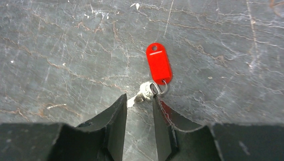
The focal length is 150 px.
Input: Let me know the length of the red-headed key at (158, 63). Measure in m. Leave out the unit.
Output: 0.049
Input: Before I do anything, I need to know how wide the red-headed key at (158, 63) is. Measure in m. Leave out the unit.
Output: 0.022
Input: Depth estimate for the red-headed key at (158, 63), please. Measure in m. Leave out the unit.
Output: 0.160
